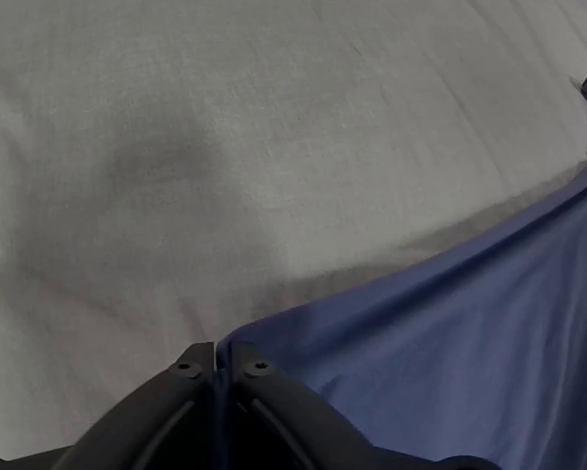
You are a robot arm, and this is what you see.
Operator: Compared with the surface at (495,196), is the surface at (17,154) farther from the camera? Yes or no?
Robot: No.
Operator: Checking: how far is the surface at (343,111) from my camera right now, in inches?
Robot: 7.1 inches.
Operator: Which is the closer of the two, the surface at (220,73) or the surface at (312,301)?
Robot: The surface at (312,301).
